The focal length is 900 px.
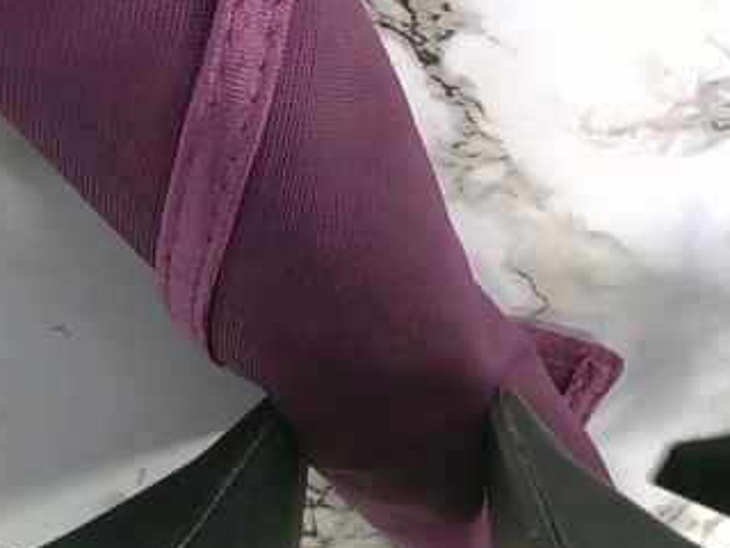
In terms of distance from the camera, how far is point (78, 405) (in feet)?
0.445

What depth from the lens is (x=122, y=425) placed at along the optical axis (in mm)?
141

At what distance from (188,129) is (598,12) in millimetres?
83

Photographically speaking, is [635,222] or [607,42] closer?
[607,42]

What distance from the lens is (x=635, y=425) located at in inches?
8.43

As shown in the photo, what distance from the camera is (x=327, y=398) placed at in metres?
0.127

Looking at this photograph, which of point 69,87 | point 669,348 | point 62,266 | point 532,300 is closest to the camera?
point 69,87

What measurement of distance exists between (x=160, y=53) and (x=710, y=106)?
4.70 inches

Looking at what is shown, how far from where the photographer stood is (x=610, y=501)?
92mm

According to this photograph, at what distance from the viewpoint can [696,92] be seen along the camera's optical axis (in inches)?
6.78

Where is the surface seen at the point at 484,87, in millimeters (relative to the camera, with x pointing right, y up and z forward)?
(20, 30, 146)

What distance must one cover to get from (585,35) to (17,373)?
10.5 centimetres

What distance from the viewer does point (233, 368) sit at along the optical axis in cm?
12.3

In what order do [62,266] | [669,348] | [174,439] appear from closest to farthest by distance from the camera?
[62,266] < [174,439] < [669,348]

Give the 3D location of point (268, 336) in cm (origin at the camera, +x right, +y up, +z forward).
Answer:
(-1.3, -0.8, 11.9)

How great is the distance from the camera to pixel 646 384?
20.9 centimetres

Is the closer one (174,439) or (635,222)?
(174,439)

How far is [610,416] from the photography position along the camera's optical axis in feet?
0.678

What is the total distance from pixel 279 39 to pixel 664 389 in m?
0.148

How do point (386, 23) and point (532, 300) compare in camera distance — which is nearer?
point (386, 23)

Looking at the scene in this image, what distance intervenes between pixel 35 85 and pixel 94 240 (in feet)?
0.096

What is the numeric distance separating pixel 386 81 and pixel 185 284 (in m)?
0.037

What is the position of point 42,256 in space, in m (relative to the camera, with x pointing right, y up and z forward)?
(-0.043, 0.002, 0.123)
